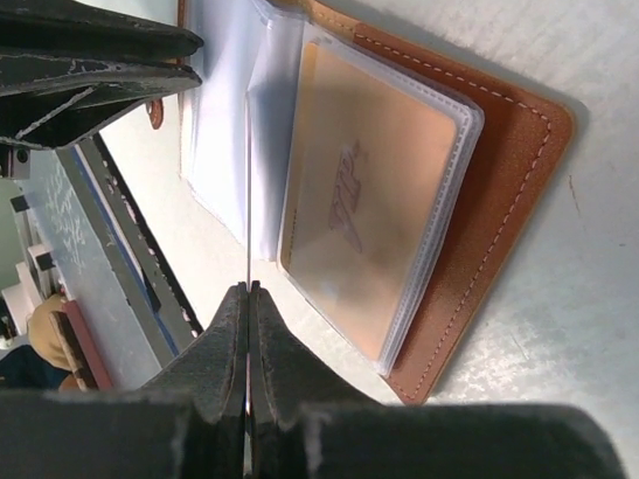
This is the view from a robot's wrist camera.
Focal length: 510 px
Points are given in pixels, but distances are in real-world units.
Input: Please determine how far apart pixel x=422, y=310 and pixel x=75, y=219 are. Answer in a sentence.
Output: Pixel x=75, y=219 lies at a distance from pixel x=422, y=310 of about 47.2 cm.
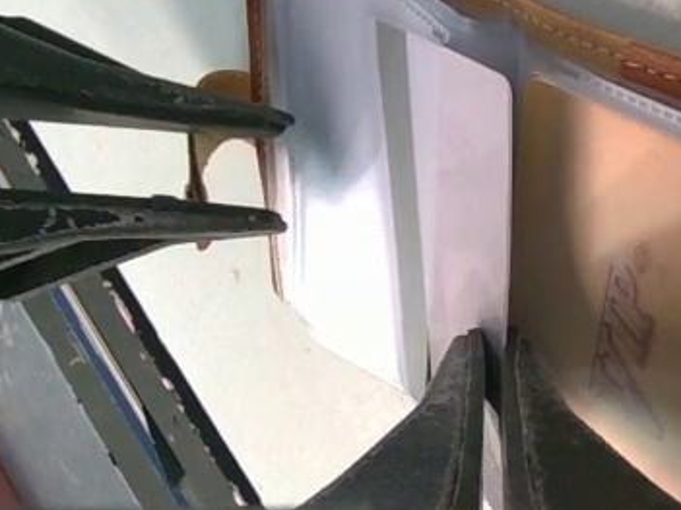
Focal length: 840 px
Input: Please determine how far apart pixel x=542, y=433 and pixel x=385, y=196 are. Answer in a sentence.
Output: Pixel x=385, y=196 lies at a distance from pixel x=542, y=433 of about 8.6 cm.
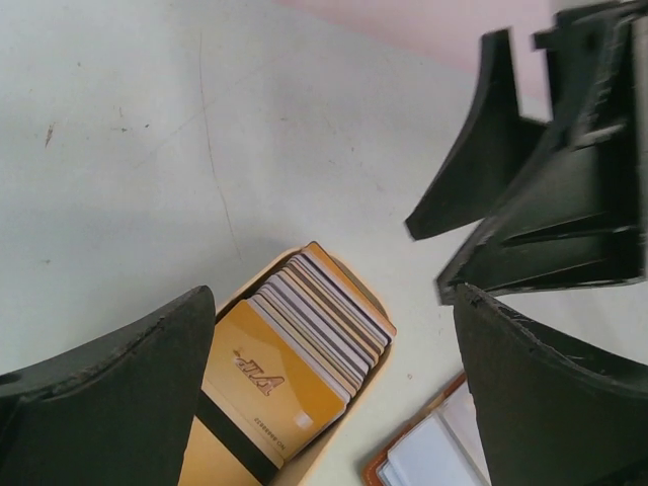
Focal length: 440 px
Input: Please determine how far apart pixel x=38, y=265 and pixel x=589, y=386 are. Answer in a sentence.
Output: Pixel x=589, y=386 lies at a distance from pixel x=38, y=265 of about 29.1 cm.
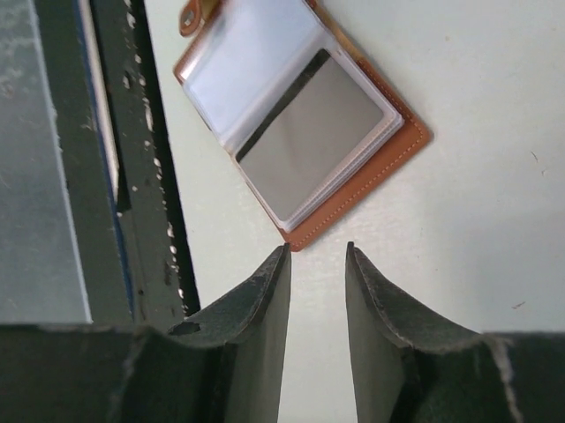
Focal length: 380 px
Input: Please determine how far apart pixel x=335, y=390 and pixel x=437, y=283 are. Answer in a sentence.
Output: Pixel x=437, y=283 lies at a distance from pixel x=335, y=390 of about 9.5 cm.
